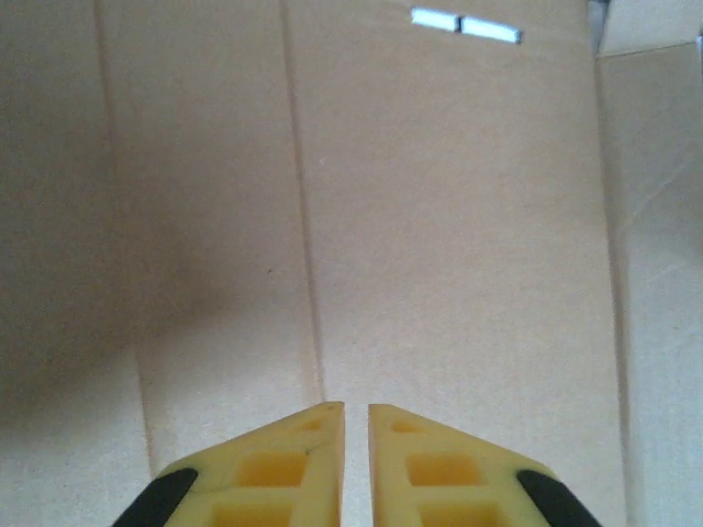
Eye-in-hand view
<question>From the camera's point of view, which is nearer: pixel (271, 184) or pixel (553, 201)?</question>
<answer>pixel (271, 184)</answer>
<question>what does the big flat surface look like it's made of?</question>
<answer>It looks like cardboard.</answer>
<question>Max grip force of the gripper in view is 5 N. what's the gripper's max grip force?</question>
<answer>5 N</answer>
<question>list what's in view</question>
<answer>Two gripper fingers, creased cardboard, and a bright slot near the top.</answer>
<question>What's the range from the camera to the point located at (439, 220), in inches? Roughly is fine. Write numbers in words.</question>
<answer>six inches</answer>
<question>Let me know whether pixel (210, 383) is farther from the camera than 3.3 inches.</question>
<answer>yes</answer>
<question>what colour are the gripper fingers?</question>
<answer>They're yellow with black patches on the outer edges.</answer>
